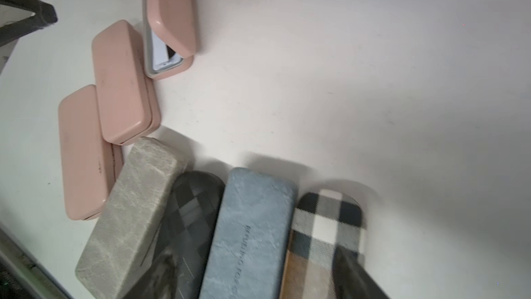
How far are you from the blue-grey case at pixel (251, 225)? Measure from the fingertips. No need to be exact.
5 inches
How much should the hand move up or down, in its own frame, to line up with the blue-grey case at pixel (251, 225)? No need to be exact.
down by 3 inches
